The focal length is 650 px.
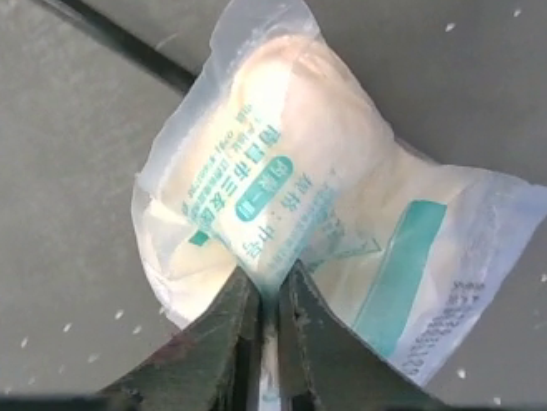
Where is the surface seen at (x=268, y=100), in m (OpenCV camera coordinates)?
(-0.001, -0.020, 0.123)

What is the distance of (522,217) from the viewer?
16.1 cm

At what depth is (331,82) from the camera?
0.126 metres

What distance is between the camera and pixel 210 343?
9.4cm

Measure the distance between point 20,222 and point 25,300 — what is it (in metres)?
0.024

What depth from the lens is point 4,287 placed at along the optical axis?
0.185 metres

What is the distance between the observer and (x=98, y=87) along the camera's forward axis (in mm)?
163

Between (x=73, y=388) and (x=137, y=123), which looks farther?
(x=73, y=388)

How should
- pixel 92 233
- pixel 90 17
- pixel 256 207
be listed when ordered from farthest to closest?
pixel 92 233 > pixel 90 17 > pixel 256 207

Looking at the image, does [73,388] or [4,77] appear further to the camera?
[73,388]

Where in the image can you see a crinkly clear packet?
[311,178]

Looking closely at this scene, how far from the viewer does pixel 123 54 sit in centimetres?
15.8

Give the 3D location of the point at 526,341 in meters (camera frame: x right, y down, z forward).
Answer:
(0.074, 0.040, 0.191)

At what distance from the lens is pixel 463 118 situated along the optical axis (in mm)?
165

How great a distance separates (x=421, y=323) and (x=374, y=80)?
0.197 feet

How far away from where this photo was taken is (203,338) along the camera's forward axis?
9.7 centimetres

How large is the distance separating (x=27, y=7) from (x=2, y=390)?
0.372 ft

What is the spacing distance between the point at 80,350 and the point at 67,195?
0.048 meters
